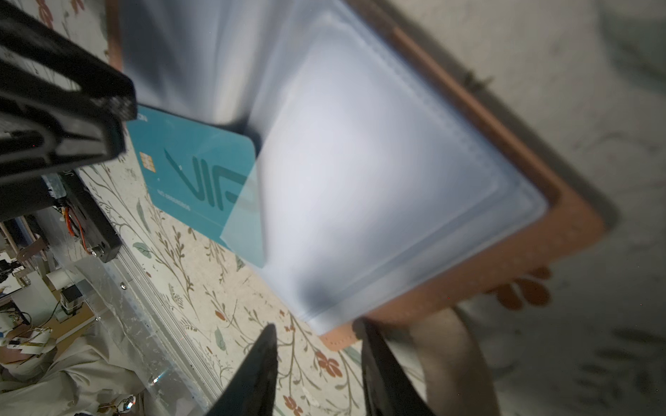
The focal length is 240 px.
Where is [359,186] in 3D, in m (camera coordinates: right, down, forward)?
(0.007, -0.006, 0.070)

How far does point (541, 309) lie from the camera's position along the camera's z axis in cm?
6.4

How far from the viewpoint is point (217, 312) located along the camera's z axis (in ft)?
0.563

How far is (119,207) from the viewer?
192 millimetres

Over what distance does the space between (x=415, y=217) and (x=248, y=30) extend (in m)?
0.068

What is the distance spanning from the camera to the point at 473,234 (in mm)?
62

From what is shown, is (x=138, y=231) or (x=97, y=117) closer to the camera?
(x=97, y=117)

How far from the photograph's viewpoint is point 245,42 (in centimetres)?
6.8

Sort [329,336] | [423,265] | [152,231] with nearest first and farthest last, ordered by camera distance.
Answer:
[423,265] < [329,336] < [152,231]

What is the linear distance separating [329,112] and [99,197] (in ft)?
0.838

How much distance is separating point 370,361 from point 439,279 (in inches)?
1.35

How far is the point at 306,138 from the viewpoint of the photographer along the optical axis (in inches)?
2.82

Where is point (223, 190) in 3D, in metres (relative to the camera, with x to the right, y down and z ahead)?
(-0.048, -0.007, 0.102)

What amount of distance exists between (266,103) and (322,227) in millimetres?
42

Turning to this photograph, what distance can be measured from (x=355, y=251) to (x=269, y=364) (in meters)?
0.046

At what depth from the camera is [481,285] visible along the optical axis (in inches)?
2.68

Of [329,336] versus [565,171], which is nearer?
[565,171]

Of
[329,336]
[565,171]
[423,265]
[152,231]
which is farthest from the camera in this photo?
[152,231]

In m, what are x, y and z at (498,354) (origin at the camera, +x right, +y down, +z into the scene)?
(0.050, 0.042, 0.076)

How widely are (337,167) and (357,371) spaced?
9.5 cm

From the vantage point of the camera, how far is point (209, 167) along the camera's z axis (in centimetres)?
10.0

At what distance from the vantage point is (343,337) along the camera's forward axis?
10.6cm
